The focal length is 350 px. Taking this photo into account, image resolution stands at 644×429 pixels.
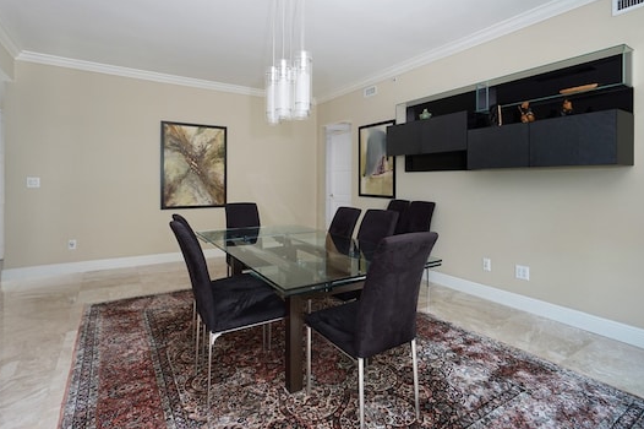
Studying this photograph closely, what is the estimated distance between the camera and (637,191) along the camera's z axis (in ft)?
8.14

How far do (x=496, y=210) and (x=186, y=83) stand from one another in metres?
4.54

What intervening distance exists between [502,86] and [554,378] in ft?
8.21

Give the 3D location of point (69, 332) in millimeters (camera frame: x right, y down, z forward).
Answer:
(-1974, 919, 2856)

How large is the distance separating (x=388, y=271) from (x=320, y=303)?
2.03 m

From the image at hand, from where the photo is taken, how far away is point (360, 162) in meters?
5.23

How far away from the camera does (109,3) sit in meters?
2.99

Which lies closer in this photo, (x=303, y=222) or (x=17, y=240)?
(x=17, y=240)

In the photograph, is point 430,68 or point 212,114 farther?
point 212,114

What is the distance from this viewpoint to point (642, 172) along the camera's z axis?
2449mm

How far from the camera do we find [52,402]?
1975mm

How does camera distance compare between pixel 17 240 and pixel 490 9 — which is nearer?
pixel 490 9

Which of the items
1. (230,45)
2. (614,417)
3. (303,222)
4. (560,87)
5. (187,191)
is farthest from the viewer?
(303,222)

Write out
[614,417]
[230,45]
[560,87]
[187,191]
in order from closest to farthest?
[614,417], [560,87], [230,45], [187,191]

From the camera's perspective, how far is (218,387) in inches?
81.5

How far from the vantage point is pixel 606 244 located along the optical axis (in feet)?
8.74

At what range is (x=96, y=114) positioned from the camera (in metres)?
4.68

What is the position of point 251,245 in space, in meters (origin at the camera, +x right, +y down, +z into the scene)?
(-0.57, 0.25, 2.88)

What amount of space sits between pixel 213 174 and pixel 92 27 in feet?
7.89

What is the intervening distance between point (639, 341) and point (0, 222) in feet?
25.4

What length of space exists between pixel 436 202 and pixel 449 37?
1.79 m

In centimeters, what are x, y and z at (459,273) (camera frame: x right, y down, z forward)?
(153, 65, 384)

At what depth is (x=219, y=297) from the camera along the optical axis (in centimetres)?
225
